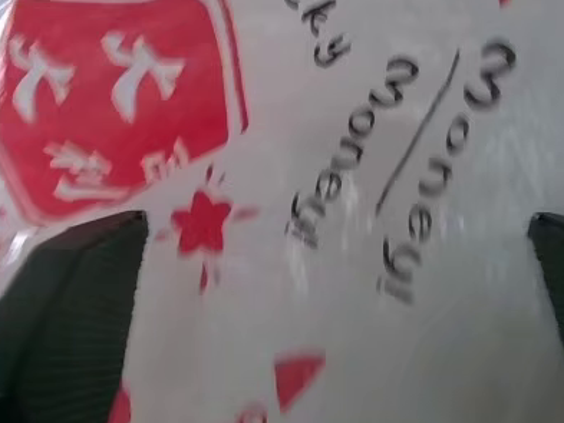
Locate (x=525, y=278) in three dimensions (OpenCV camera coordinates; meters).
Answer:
(0.044, 0.012, 0.102)

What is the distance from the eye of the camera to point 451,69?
0.375 feet

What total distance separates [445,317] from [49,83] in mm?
120

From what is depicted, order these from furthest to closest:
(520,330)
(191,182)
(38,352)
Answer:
(191,182), (520,330), (38,352)

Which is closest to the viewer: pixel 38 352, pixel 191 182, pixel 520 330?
pixel 38 352

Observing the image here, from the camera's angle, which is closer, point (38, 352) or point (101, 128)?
point (38, 352)

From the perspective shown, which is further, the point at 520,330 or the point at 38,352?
the point at 520,330

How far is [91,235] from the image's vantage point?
8.5 centimetres

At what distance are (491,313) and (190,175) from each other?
77 millimetres

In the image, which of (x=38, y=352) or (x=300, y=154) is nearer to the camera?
(x=38, y=352)

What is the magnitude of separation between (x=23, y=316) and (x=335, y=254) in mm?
65

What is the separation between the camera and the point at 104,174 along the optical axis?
15.3 centimetres

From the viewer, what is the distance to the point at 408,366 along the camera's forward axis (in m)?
0.10

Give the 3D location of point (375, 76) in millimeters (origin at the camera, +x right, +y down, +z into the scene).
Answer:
(20, -29, 120)

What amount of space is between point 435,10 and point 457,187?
0.04 metres

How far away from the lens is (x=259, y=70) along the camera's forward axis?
134 millimetres

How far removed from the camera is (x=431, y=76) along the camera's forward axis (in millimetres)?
115

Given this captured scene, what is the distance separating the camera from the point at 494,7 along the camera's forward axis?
4.46 inches

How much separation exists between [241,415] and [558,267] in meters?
0.07

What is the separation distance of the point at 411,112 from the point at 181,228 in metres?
0.06

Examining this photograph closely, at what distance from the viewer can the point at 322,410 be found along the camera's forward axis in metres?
0.11

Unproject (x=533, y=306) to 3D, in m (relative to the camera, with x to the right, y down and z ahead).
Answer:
(0.044, 0.017, 0.100)

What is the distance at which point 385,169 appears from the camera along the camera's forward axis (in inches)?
4.49
